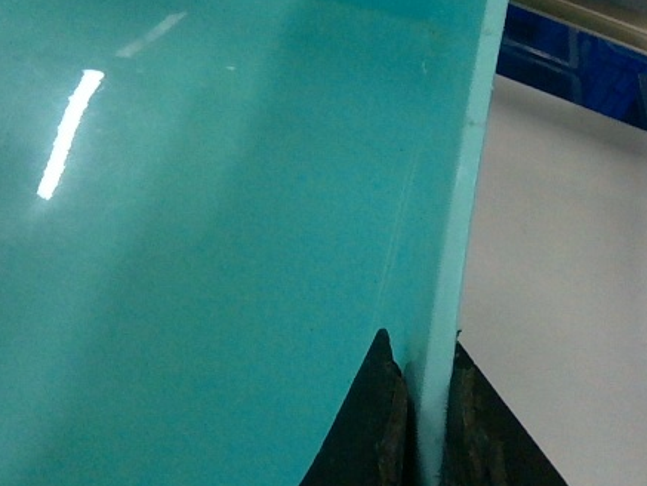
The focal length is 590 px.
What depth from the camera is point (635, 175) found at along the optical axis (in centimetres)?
40.2

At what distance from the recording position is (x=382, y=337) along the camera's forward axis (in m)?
0.093

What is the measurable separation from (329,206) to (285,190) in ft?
0.053

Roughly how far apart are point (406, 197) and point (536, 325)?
0.544ft

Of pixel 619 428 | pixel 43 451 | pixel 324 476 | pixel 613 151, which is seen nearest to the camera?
pixel 324 476

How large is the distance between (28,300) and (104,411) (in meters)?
0.043

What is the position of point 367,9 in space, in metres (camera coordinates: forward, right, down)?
(0.224, 0.017, -0.089)

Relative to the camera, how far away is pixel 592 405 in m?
0.299

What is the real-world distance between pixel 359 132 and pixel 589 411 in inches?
7.64

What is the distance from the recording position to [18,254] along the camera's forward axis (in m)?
0.196

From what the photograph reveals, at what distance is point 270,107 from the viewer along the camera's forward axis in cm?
21.3

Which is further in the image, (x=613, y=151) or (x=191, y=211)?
(x=613, y=151)

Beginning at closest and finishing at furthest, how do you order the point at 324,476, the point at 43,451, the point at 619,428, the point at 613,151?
the point at 324,476
the point at 43,451
the point at 619,428
the point at 613,151

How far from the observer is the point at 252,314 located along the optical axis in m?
0.190

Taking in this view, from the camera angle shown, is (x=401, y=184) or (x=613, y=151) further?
(x=613, y=151)

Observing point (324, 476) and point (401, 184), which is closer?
point (324, 476)

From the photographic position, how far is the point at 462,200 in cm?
9.0

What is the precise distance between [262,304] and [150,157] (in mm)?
65

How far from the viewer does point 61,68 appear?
21.7 cm

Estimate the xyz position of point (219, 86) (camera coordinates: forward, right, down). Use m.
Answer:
(0.215, -0.037, -0.056)

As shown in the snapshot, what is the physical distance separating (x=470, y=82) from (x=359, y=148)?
108 mm

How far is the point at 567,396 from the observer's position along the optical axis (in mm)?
299

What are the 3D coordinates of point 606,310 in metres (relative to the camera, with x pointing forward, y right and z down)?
(0.334, 0.162, 0.039)
